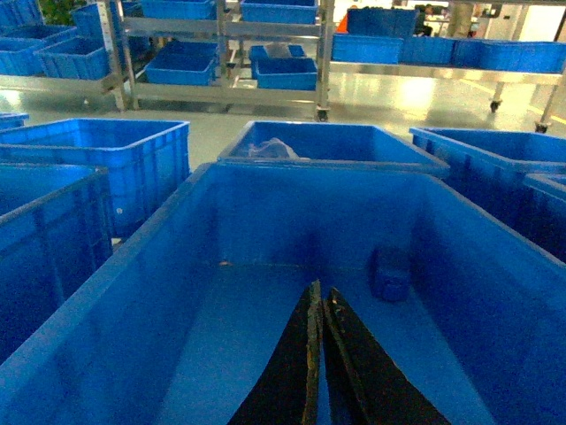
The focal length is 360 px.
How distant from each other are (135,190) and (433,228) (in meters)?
0.493

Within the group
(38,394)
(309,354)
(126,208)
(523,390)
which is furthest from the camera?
(126,208)

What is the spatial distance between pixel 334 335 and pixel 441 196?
0.402m

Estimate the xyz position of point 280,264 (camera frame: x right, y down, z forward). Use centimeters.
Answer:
(-1.6, 6.8, 54.6)

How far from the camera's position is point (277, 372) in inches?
2.67

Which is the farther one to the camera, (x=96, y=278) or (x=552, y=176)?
(x=552, y=176)

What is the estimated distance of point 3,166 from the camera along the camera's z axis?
46.9cm

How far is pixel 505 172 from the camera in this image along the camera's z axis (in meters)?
0.554

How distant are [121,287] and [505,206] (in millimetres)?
570

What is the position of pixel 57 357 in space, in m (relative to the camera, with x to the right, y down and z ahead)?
(-0.104, 0.061, 0.157)

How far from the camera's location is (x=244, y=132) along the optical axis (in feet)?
2.529

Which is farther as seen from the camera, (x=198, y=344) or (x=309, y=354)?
(x=198, y=344)

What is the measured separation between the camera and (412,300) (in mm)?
473

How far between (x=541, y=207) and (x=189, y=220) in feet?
1.532

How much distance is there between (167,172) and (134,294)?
60.0cm

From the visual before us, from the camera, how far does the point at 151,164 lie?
2.282 feet

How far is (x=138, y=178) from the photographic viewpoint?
0.634 meters

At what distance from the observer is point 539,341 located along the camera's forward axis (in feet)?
0.867

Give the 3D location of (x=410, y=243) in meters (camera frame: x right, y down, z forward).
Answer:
(0.173, 0.034, 0.517)

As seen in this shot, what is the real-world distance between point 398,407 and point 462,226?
0.365 metres

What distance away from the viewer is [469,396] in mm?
339

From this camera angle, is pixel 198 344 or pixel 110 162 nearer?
pixel 198 344

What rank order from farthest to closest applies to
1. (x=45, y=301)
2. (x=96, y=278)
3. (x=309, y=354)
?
(x=45, y=301)
(x=96, y=278)
(x=309, y=354)
